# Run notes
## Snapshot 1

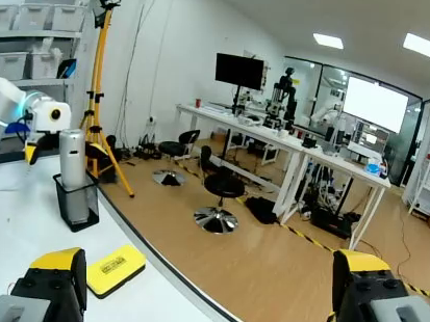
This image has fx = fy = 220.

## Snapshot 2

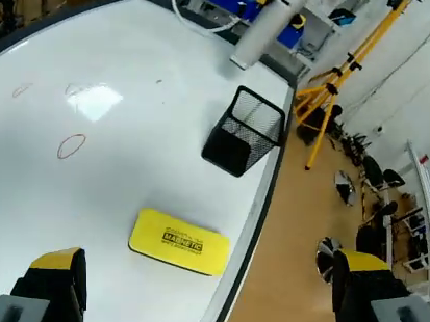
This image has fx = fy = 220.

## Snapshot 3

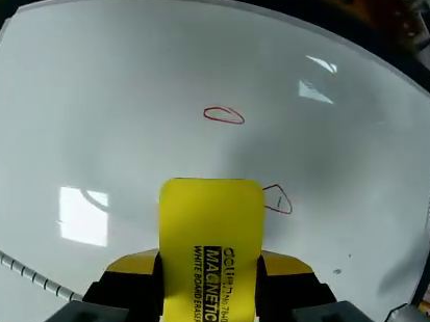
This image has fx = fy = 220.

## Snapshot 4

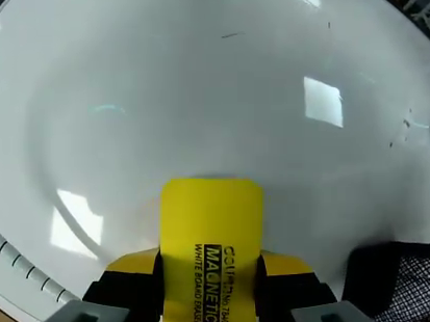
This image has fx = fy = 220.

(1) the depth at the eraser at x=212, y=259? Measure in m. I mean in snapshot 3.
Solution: 0.09 m
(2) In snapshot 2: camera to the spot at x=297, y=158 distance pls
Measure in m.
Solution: 1.72 m
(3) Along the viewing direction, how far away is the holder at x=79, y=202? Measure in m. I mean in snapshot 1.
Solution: 0.35 m
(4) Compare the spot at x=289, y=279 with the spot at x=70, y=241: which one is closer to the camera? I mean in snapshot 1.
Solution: the spot at x=70, y=241
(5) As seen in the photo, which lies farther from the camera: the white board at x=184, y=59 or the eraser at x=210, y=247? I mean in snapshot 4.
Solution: the white board
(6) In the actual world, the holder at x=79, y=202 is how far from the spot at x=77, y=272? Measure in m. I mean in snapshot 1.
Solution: 0.34 m
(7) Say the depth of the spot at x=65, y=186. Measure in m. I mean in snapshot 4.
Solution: 0.12 m
